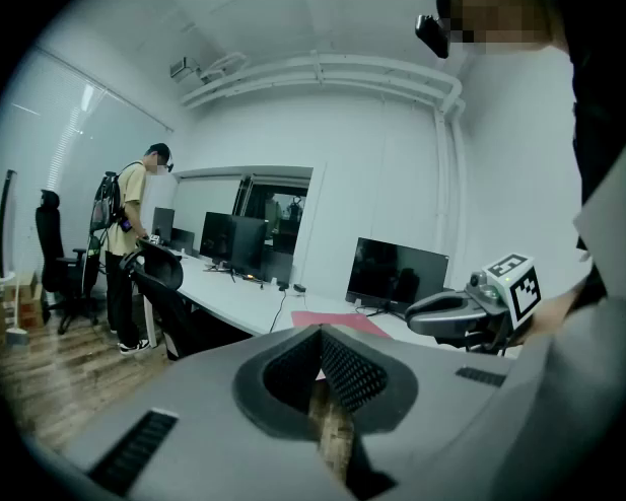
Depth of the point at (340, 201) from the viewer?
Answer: approx. 120.2 centimetres
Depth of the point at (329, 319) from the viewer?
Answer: approx. 73.4 centimetres
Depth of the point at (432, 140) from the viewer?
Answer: approx. 105.9 centimetres
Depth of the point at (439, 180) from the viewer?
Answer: approx. 98.9 centimetres
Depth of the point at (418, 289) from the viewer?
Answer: approx. 84.1 centimetres
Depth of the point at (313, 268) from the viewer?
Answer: approx. 121.2 centimetres
